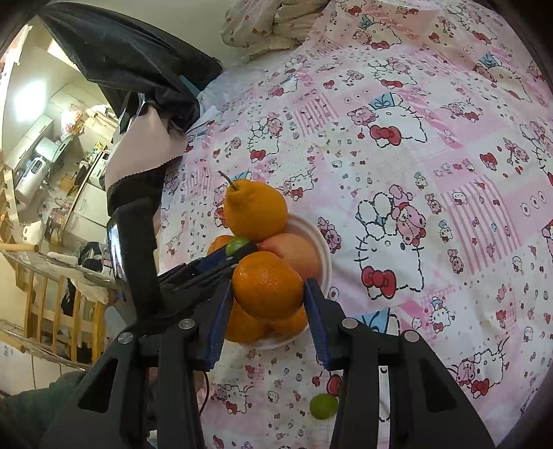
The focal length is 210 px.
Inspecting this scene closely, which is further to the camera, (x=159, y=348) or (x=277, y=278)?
(x=277, y=278)

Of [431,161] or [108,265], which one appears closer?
[431,161]

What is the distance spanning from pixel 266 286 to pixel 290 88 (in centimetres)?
53.5

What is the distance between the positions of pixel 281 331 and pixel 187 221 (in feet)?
1.17

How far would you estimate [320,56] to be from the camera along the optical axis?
47.2cm

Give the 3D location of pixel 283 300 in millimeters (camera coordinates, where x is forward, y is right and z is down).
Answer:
(104, 8, 36)

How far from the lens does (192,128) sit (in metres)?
0.70

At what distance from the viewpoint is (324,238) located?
25.8 cm

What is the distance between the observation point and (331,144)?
13.02 inches

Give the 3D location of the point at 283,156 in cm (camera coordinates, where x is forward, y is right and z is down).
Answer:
(39.5, 3.1, -14.2)

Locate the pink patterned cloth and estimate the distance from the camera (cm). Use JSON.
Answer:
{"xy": [414, 155], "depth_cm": 22.6}

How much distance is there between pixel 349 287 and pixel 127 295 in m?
0.23

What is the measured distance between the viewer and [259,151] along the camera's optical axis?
0.45 meters

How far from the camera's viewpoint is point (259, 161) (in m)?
0.43

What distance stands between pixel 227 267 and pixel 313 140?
28.9cm

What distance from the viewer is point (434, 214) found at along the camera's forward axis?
0.628 ft

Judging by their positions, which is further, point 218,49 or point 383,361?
point 218,49

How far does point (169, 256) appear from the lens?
479 millimetres
